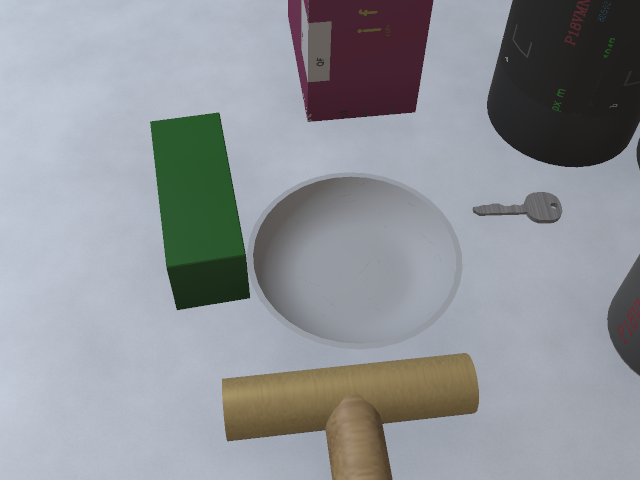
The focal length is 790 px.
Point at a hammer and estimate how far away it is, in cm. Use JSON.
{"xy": [350, 405], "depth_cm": 33.3}
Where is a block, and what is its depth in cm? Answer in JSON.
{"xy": [198, 212], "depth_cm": 37.7}
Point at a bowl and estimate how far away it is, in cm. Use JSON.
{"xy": [354, 260], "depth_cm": 40.4}
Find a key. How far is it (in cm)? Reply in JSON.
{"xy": [530, 208], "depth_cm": 42.7}
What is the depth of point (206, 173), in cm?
39.2
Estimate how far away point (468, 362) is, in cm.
34.6
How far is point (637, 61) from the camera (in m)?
0.388
